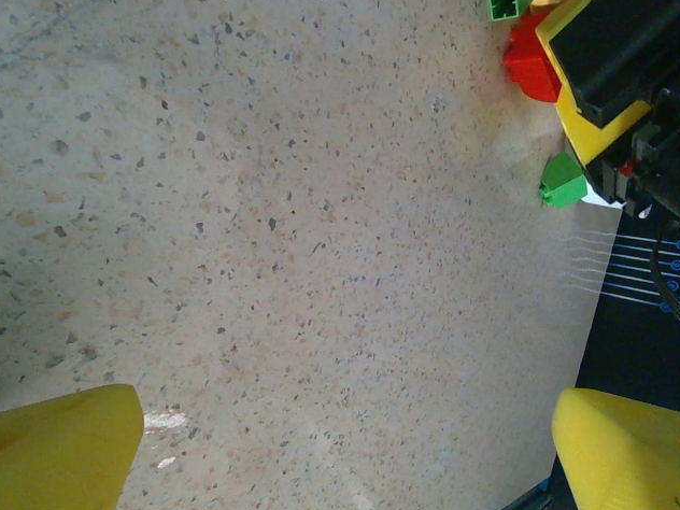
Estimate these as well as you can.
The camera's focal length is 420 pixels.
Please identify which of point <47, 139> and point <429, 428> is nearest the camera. Point <47, 139>
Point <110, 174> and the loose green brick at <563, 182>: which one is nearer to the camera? Point <110, 174>
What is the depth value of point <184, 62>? 11.3 cm
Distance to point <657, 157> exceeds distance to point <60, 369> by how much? 9.4 cm
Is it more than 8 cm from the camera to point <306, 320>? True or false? True
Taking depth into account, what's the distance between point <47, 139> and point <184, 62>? 4.0 cm
